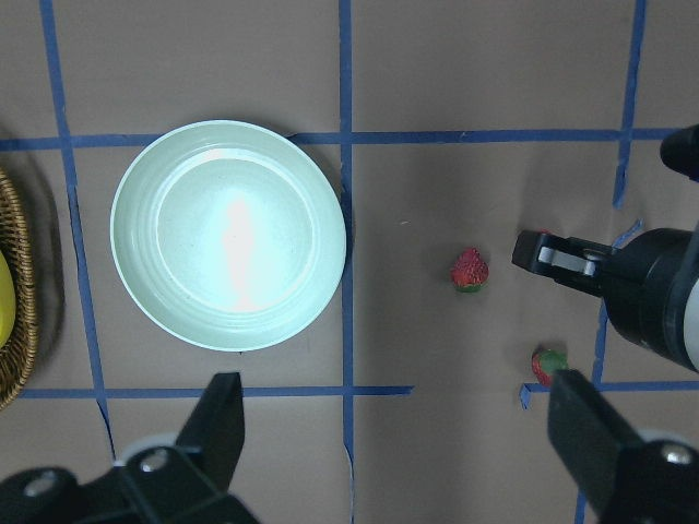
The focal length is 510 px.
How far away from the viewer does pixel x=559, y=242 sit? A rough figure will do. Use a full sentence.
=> The camera is separated from pixel x=559, y=242 by 15 inches.
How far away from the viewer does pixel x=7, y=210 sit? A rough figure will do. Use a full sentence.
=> The camera is separated from pixel x=7, y=210 by 17 inches.
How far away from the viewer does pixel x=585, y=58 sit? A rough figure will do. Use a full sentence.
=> The camera is separated from pixel x=585, y=58 by 17 inches.
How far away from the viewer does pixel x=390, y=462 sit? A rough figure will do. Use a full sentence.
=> The camera is separated from pixel x=390, y=462 by 20 inches.
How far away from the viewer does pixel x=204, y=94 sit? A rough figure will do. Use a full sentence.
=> The camera is separated from pixel x=204, y=94 by 17 inches.
